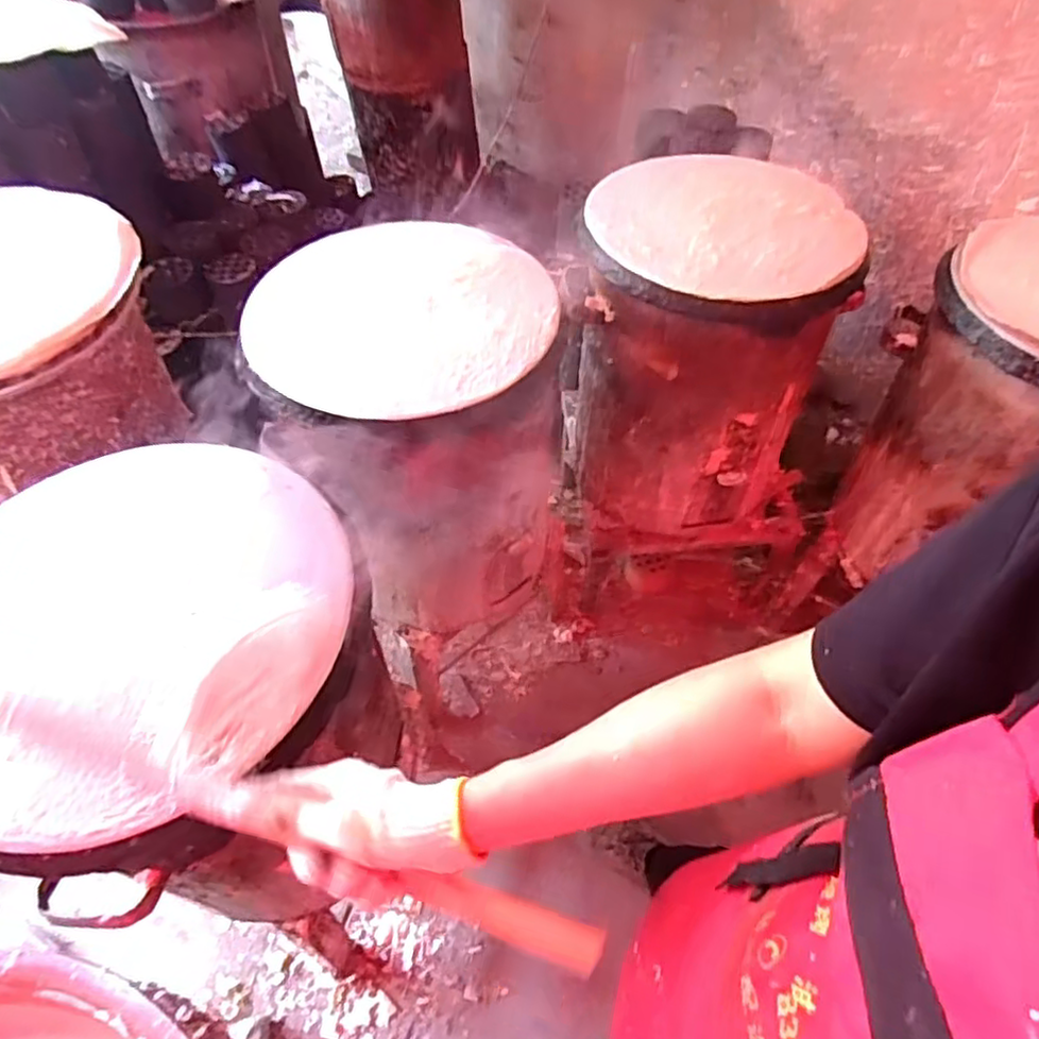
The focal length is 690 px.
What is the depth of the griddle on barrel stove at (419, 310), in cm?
84.4
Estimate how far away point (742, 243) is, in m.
0.941
